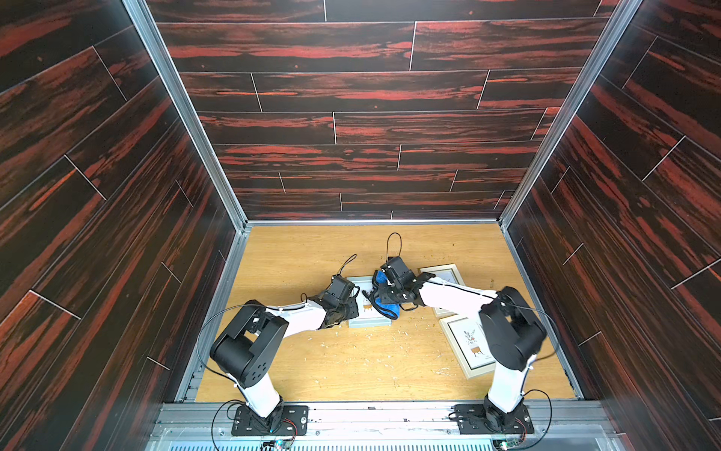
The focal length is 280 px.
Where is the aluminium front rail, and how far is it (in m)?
(178, 427), 0.743 m
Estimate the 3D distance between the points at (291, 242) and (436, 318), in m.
0.659
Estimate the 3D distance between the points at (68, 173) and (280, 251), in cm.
67.0
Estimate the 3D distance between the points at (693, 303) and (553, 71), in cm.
67.5
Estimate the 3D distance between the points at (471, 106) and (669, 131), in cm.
45.8
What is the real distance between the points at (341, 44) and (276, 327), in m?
0.733
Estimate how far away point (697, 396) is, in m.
0.549
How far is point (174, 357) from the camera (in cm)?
83.0
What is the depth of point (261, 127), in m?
0.913
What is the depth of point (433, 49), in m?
0.741
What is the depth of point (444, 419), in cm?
76.5
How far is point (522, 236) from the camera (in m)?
1.139
